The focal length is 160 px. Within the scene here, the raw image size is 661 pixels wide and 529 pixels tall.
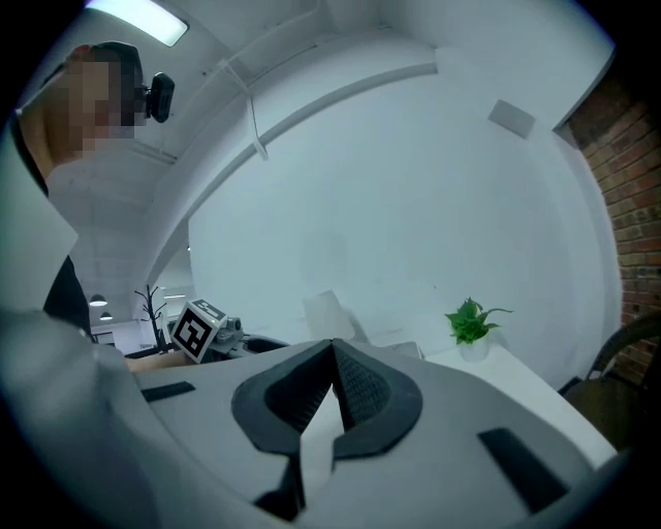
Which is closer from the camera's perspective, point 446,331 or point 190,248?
point 446,331

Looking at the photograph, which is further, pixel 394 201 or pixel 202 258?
pixel 202 258

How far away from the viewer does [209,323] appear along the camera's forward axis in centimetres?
17.4

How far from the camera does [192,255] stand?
3.581ft

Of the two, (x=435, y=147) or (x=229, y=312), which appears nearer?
(x=435, y=147)

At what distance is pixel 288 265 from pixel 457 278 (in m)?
0.727

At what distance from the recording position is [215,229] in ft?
3.182

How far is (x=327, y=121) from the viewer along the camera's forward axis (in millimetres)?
700

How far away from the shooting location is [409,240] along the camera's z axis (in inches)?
22.32

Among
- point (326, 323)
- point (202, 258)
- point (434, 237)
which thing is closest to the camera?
point (326, 323)

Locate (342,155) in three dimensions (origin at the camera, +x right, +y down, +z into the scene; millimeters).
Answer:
(49, -517, 668)

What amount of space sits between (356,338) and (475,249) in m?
0.597

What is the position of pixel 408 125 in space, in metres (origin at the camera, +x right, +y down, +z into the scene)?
(0.366, -0.658, 0.561)

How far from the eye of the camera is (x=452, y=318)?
0.433m

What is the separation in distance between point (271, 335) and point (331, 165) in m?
0.926

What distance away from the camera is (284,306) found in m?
0.744

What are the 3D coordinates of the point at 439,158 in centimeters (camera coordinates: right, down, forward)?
(46.2, -44.9, 52.1)

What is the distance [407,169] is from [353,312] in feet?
2.124

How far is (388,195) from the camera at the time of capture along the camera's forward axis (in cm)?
59.7

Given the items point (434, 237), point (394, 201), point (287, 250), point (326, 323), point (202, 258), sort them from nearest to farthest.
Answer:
1. point (326, 323)
2. point (434, 237)
3. point (394, 201)
4. point (287, 250)
5. point (202, 258)

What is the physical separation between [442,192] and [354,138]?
1.589 feet

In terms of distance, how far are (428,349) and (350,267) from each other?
463 millimetres

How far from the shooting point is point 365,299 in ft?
2.024
